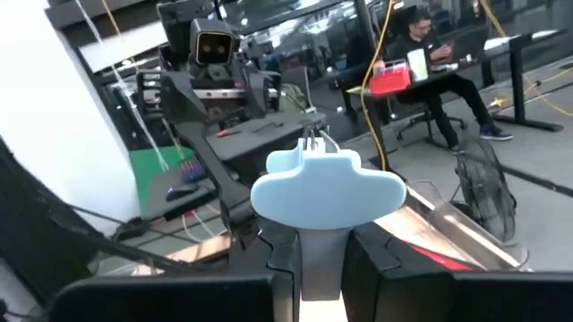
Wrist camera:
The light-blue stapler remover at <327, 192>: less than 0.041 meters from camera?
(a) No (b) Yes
a
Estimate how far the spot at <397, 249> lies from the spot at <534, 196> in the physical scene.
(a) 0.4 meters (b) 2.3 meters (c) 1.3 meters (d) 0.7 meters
b
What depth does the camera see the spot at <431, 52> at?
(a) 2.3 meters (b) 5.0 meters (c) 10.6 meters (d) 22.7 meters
a
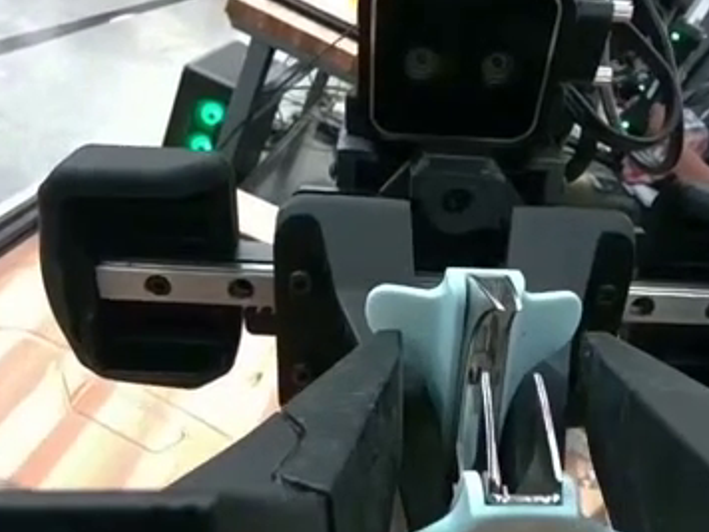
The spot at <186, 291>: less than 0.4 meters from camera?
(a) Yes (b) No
a
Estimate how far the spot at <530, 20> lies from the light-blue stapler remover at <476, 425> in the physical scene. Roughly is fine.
0.1 meters
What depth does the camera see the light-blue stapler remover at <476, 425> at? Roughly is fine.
0.1 meters
